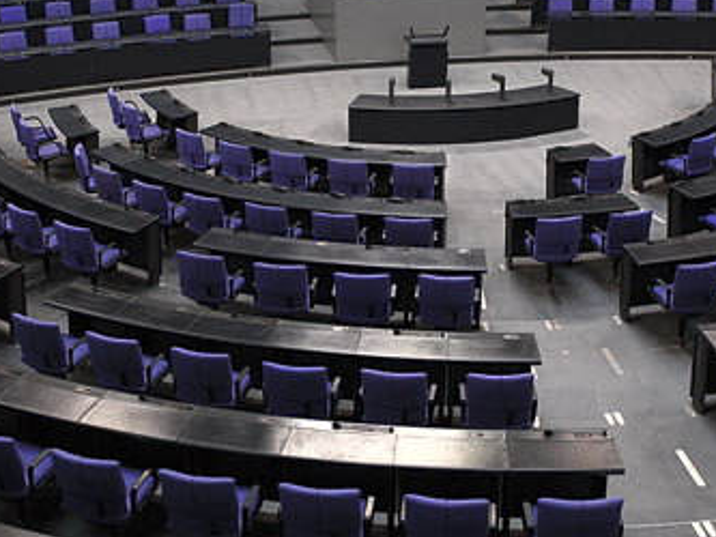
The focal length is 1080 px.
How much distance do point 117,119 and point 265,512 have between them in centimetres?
893

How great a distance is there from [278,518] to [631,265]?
473 cm

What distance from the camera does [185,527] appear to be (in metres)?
7.08

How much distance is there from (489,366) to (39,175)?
27.4 feet

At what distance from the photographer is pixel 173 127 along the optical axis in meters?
15.3

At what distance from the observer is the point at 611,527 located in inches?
266

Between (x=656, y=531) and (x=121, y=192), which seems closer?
(x=656, y=531)

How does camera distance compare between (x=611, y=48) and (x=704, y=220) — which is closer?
(x=704, y=220)

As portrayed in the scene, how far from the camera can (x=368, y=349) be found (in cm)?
859

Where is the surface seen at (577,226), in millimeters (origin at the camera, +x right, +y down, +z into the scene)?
(2274, -436, 11125)

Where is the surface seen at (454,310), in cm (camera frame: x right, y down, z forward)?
(91, 39, 1006)

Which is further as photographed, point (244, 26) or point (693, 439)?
point (244, 26)

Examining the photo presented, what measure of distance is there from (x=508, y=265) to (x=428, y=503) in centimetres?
561

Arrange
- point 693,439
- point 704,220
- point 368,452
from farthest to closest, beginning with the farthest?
point 704,220, point 693,439, point 368,452

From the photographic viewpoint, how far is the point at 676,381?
31.5ft

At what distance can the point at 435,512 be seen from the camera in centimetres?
666

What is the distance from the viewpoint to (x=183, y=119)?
15.2 m

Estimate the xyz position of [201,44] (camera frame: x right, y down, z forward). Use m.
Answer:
(-2.78, -3.99, 19.01)

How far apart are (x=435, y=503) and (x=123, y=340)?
331 centimetres

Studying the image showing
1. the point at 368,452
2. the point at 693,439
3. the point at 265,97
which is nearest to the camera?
the point at 368,452

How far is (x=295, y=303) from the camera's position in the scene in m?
10.2

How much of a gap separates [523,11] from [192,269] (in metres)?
14.6

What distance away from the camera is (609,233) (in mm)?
11304
